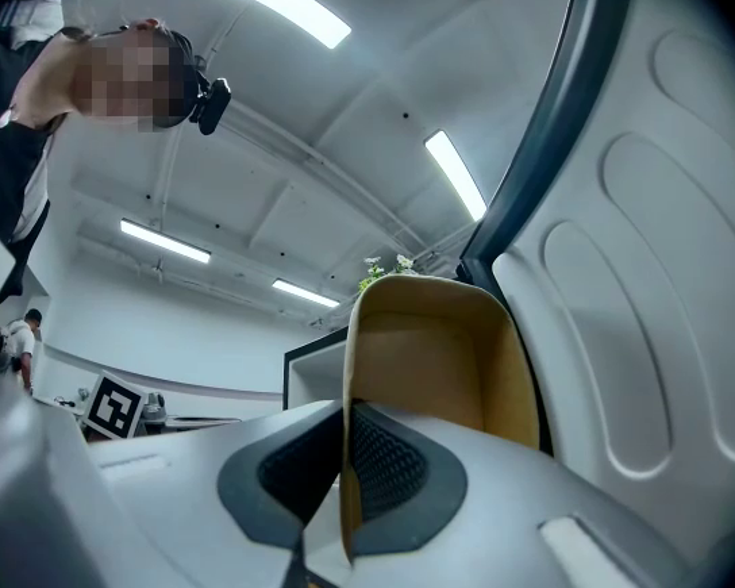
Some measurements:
what's the real distance the tan container at x=441, y=368 to point x=270, y=350
(Unit: centimetres) Roughly 419cm in a straight line.
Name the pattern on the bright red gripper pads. The pads are black, not red, with a textured surface.
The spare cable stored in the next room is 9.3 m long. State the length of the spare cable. The spare cable is 9.3 m long.
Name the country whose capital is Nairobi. Nairobi is the capital of Kenya.
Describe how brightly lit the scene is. Brightly lit by ceiling lights.
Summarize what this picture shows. A gripper with dark textured pads holds the edge of a tan container beside a white molded panel, in a room with ceiling lights and people in the background.
